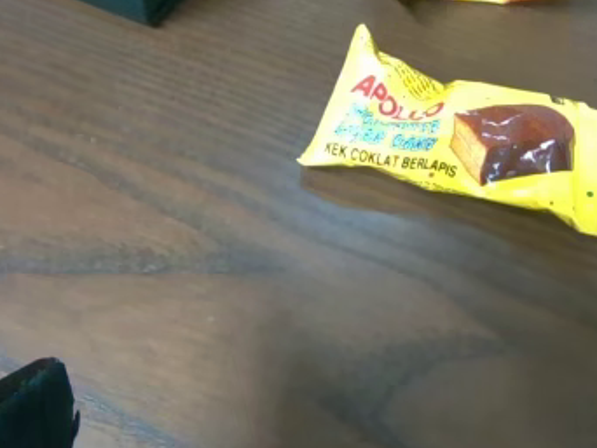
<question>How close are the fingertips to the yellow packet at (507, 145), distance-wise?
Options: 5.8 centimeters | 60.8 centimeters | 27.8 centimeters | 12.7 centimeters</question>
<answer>12.7 centimeters</answer>
